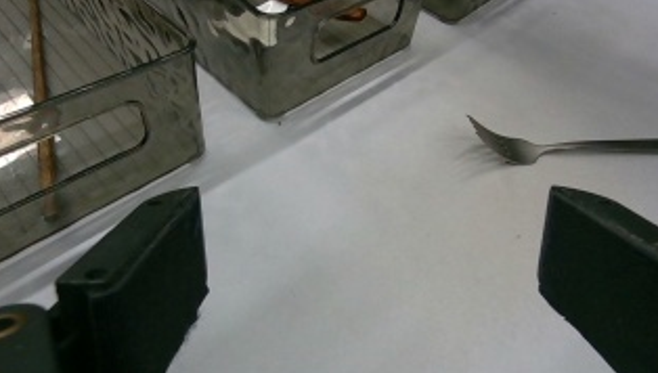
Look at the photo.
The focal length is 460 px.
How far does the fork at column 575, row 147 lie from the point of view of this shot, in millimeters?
307 millimeters
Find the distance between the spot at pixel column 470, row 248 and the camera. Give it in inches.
9.9 inches
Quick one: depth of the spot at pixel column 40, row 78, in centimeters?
29.3 centimeters
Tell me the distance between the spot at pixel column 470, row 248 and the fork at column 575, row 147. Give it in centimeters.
12.3 centimeters
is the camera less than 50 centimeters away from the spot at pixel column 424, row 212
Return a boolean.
true
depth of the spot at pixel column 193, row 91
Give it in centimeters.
23.1 centimeters
